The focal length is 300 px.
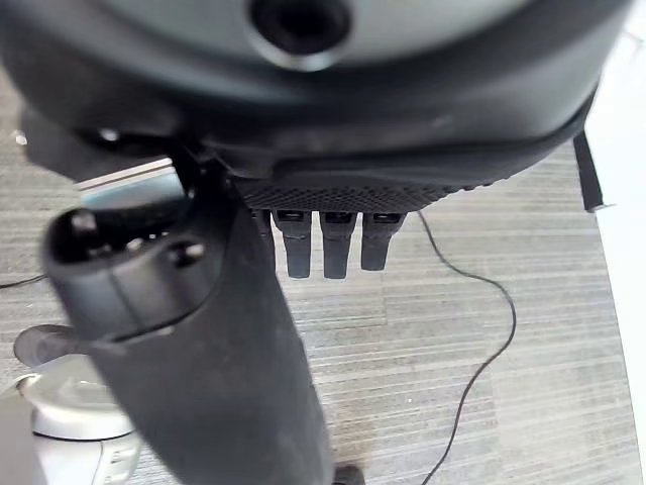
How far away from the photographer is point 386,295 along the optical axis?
2.179 feet

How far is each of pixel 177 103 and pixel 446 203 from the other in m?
0.762

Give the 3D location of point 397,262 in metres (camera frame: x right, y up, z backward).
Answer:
(0.168, -0.019, -0.681)

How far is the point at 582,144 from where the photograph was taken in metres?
0.855

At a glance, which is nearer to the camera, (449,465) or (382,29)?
(382,29)

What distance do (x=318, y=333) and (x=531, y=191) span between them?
0.662 m

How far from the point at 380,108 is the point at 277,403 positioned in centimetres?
6.3

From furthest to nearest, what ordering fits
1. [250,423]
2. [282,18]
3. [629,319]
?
[629,319], [250,423], [282,18]

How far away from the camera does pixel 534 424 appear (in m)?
0.697

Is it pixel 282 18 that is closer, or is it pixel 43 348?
pixel 282 18

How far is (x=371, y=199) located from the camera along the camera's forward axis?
0.283 feet

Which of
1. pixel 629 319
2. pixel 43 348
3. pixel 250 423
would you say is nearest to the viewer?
pixel 250 423

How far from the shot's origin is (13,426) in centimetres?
21.6

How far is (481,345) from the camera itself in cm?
69.7

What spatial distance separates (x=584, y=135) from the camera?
2.813 ft

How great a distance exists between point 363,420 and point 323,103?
678 mm

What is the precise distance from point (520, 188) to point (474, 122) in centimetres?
88.8

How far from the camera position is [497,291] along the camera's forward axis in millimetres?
725

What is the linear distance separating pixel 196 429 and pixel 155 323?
26 mm

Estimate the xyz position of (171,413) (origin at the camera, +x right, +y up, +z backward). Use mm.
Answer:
(-28, -30, -57)

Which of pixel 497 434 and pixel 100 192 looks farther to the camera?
pixel 497 434

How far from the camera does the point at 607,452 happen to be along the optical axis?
2.393 ft

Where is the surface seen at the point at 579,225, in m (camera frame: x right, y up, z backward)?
(0.686, 0.074, -0.813)
